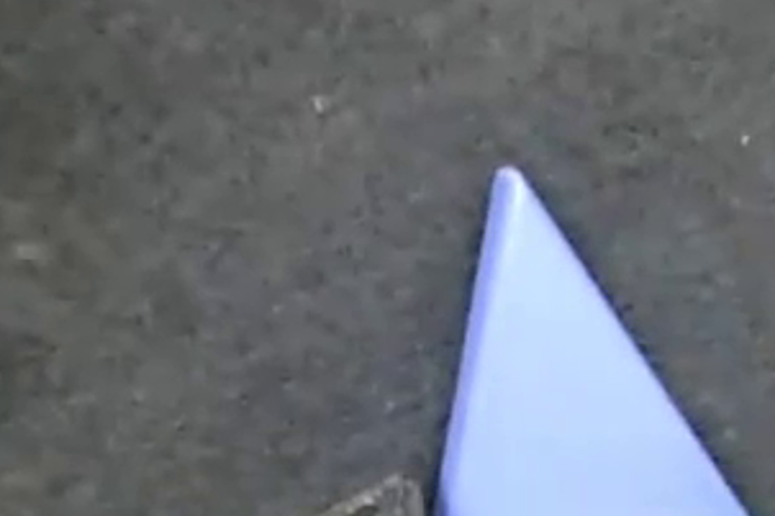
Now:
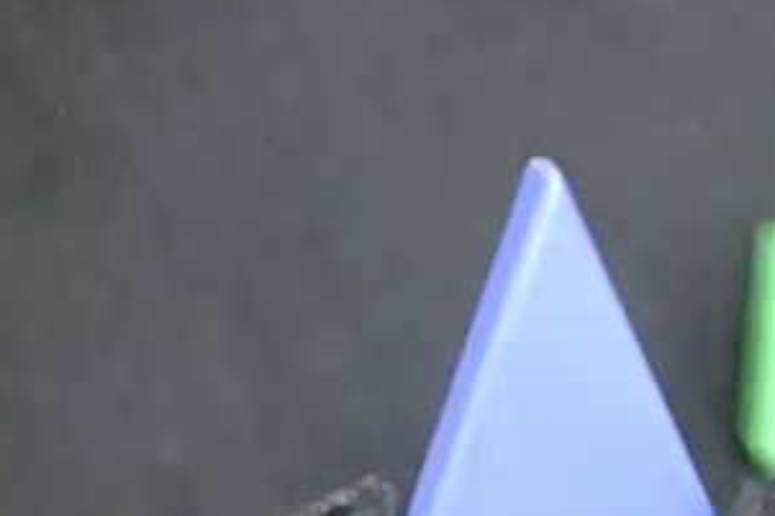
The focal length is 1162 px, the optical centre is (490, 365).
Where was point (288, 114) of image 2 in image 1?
[284, 321]
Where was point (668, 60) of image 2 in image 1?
out of view
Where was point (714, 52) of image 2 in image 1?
out of view
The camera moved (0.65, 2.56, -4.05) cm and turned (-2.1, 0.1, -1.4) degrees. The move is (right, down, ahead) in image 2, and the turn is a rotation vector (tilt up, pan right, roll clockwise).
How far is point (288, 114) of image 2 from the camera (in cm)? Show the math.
Match in image 1: (284, 321)
Lens distortion: small
With the camera's turn undone = (284, 321) rotated by (2.1, -0.1, 1.4) degrees = (283, 273)
Parallax in y = 273 - 114 = 159 px
Pixels from centre = 273 - 365 = -92 px
Depth = (focal length * move down - pixels from centre * move ahead) / parallax = (1162 * 2.56 - (-92) * (-4.05)) / 159 = (2974.72 - 372.6) / 159 = 2602.12 / 159 = 16.4 cm
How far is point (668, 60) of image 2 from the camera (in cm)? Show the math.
Match in image 1: out of view, so can't triangulate
Estimated depth ~ 17.2 cm
